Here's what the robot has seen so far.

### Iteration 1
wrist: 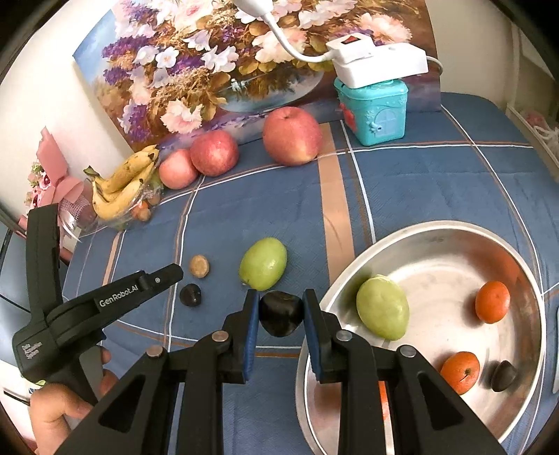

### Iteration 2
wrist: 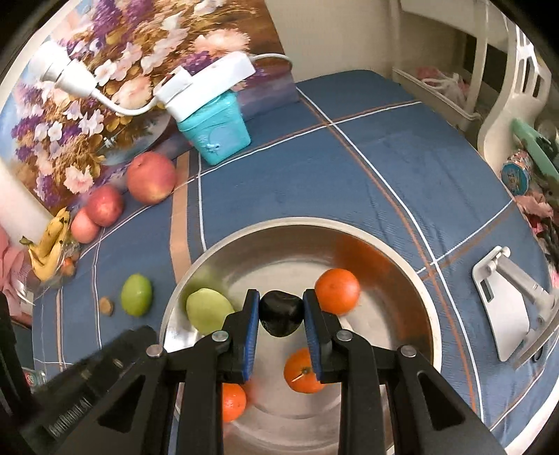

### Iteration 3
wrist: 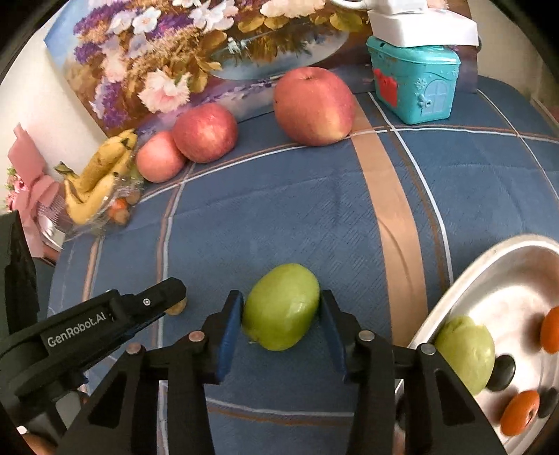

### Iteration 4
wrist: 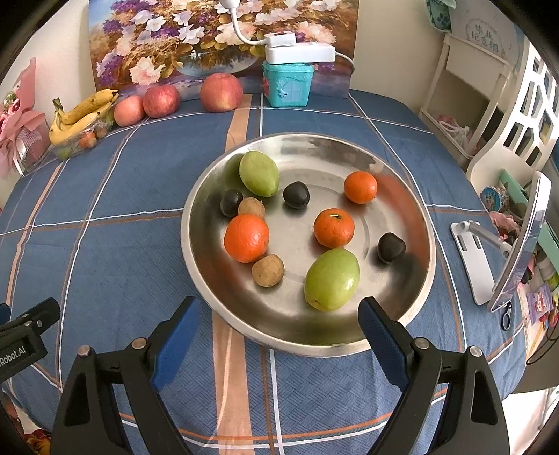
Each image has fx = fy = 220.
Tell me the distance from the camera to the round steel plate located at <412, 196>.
about 18.9 centimeters
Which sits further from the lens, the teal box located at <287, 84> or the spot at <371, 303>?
the teal box located at <287, 84>
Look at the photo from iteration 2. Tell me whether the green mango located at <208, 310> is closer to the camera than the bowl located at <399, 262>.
nope
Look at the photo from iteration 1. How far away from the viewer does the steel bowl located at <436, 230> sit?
about 13.8 centimeters
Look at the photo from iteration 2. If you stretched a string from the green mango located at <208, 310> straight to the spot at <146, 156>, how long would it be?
about 22.8 centimeters
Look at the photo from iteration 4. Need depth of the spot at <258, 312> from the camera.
about 15.1 centimeters
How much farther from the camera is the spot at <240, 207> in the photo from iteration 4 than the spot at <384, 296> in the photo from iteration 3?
7.3 centimeters
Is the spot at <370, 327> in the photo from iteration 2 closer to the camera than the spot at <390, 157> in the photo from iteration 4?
yep
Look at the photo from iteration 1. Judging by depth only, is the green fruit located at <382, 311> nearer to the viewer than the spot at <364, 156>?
yep
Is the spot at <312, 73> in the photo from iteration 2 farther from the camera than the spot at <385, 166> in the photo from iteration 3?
yep
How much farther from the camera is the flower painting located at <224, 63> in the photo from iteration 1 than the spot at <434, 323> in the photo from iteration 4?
6.9 centimeters
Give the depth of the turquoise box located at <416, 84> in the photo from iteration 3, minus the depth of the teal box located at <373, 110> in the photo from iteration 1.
-7.5 centimeters
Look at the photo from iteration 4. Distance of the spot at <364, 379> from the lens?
about 13.1 centimeters
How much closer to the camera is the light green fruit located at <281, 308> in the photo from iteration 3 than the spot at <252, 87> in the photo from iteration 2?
16.3 centimeters
